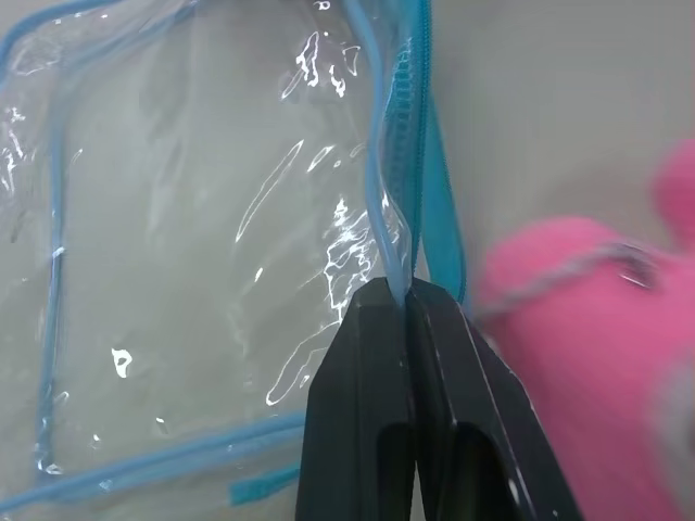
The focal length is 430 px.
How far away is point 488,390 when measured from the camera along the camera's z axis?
62 millimetres

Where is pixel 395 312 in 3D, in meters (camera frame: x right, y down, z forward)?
(0.009, 0.009, 0.075)

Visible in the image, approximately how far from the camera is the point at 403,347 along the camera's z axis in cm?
6.8

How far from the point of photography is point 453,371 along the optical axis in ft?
0.21

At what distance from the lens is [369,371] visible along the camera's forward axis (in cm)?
6.4

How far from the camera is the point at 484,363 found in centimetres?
6.5

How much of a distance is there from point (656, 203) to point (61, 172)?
23.3cm

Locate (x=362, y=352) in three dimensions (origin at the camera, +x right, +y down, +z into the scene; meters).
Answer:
(0.002, 0.014, 0.067)

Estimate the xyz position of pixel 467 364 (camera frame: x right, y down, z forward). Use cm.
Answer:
(1.8, 1.5, 6.5)

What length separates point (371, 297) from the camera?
78 millimetres

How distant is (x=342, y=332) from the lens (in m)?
0.07

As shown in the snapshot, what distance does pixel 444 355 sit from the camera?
66 mm

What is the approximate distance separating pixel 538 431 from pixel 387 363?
0.074 ft

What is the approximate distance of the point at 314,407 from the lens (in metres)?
0.06
